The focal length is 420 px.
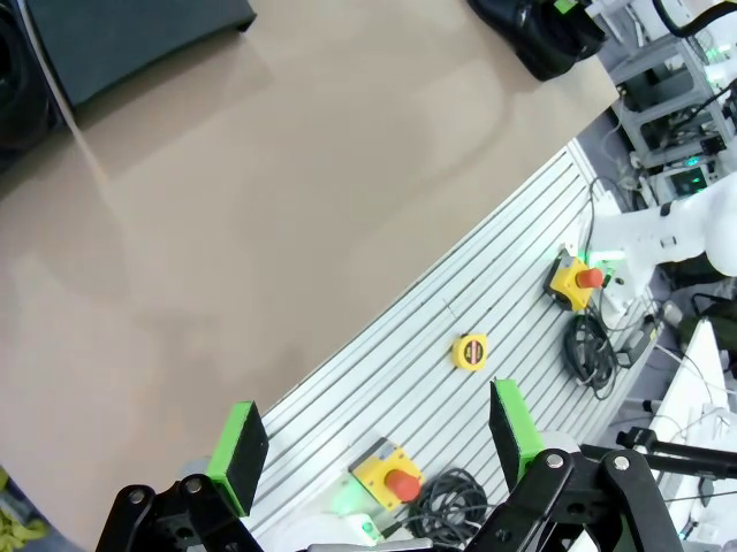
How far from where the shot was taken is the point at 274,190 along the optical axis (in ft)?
1.420

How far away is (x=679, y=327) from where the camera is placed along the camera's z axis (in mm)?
2301

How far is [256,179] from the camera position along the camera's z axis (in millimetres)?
425

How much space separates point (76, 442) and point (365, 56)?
563mm

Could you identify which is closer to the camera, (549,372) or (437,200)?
(437,200)

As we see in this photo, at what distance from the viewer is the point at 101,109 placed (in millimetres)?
359

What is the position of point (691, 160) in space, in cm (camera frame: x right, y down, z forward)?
(194.7, -74.5, 192.9)

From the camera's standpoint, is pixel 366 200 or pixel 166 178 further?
pixel 366 200

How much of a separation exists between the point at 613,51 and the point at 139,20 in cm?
311.8

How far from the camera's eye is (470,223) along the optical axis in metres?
0.533

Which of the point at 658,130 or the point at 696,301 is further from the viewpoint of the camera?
the point at 696,301

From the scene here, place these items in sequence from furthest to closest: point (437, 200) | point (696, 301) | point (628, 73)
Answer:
point (696, 301), point (628, 73), point (437, 200)

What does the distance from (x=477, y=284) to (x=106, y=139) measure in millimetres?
591

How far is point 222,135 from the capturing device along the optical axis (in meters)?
0.413

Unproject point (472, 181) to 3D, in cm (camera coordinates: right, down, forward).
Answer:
(13.7, -13.7, 54.1)

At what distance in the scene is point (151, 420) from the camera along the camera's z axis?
361 mm

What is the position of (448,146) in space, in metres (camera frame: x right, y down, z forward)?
(0.103, -0.181, 0.529)

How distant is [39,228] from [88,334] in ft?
0.400

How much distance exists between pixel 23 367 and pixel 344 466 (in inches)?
17.77

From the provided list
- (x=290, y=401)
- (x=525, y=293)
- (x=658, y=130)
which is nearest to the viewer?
(x=290, y=401)

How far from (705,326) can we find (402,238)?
1006mm

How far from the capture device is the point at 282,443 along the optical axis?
1.804 feet

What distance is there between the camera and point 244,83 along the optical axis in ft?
1.396
